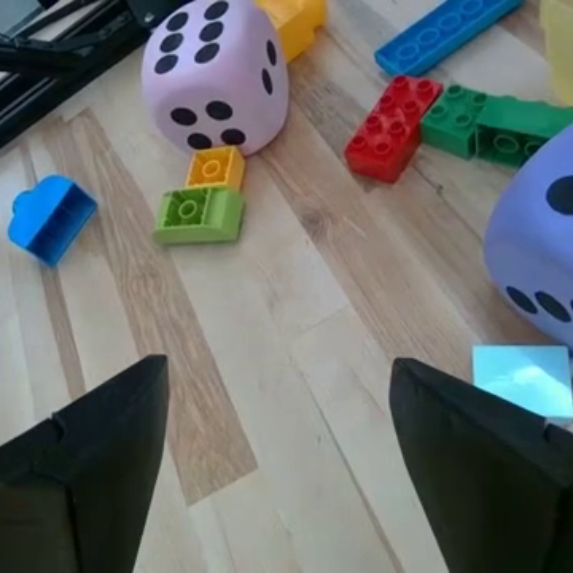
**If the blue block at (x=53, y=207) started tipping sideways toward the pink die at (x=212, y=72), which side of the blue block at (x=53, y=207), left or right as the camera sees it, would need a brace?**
Right.

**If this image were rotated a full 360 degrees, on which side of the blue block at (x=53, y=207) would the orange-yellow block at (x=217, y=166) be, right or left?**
Right.

